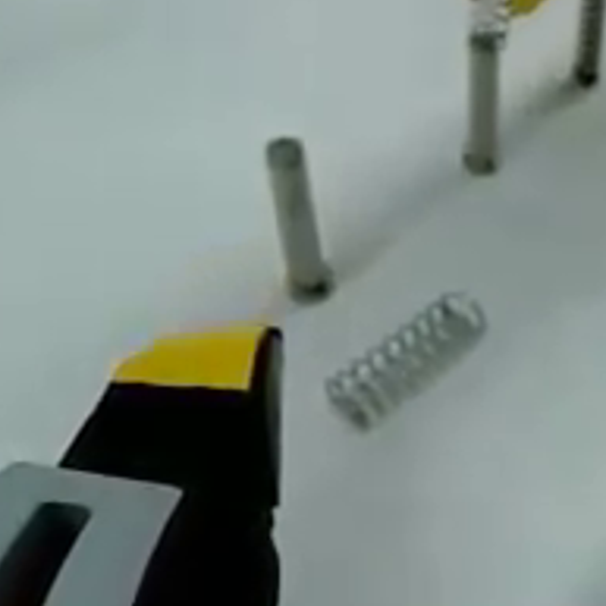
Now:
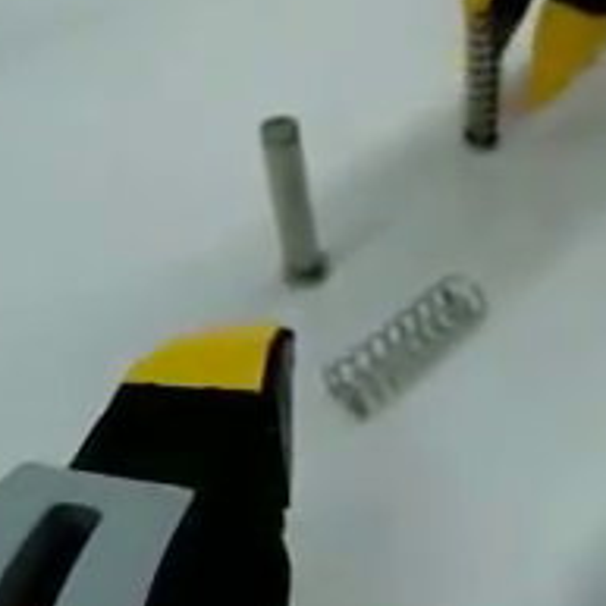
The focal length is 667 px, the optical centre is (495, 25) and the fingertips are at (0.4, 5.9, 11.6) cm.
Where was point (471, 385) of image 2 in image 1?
[474, 400]
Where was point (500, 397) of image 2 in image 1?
[500, 411]
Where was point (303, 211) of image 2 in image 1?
[307, 229]
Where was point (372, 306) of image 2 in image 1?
[374, 320]
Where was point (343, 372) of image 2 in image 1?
[345, 384]
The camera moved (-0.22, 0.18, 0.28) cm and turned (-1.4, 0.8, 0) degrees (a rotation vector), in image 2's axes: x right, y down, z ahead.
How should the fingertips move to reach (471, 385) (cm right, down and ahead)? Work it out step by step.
Same point in image 1: (474, 400)
Lens distortion: too large to triangulate
Estimated depth ~ 16.8 cm
Right of the camera ~ -0.7 cm
Down from the camera ~ 10.1 cm
Offset = (right, down, depth) - fingertips = (-0.7, 10.1, 16.8) - (0.4, 5.9, 11.6) = (-1.1, 4.2, 5.2) cm
Between the fingers? no
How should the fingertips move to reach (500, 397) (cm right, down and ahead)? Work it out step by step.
Same point in image 1: (500, 411)
Lens distortion: too large to triangulate
Estimated depth ~ 16.4 cm
Right of the camera ~ 0.1 cm
Down from the camera ~ 10.3 cm
Offset = (right, down, depth) - fingertips = (0.1, 10.3, 16.4) - (0.4, 5.9, 11.6) = (-0.3, 4.4, 4.8) cm
Between the fingers? no
